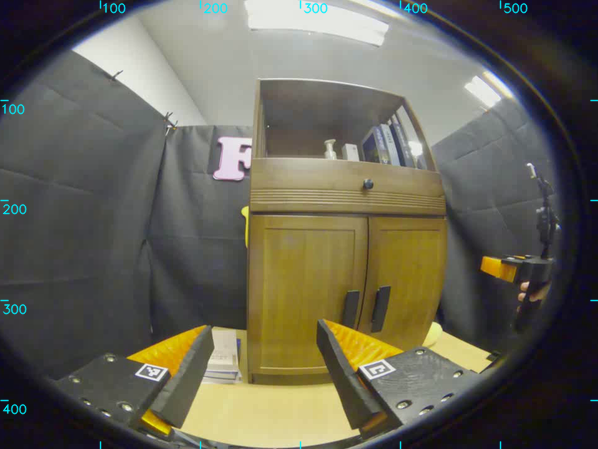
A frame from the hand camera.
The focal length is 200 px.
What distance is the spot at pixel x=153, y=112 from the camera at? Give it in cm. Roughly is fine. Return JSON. {"value_cm": 81}
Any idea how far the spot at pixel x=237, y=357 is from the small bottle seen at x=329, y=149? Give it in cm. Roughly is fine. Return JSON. {"value_cm": 93}
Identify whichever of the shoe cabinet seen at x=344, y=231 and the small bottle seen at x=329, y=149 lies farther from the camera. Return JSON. {"value": "small bottle"}
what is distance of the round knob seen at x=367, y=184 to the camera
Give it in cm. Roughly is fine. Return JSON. {"value_cm": 49}
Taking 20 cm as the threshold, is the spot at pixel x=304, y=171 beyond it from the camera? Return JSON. {"value": true}
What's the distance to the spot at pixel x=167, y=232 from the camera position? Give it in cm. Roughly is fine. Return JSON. {"value_cm": 88}
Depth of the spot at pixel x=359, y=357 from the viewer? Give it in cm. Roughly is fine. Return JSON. {"value_cm": 9}
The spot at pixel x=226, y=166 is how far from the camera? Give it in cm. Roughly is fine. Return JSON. {"value_cm": 106}
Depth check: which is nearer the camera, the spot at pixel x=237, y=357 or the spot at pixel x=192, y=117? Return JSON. {"value": "spot at pixel x=237, y=357"}
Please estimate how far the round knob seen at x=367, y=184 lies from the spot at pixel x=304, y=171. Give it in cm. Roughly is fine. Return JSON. {"value_cm": 17}
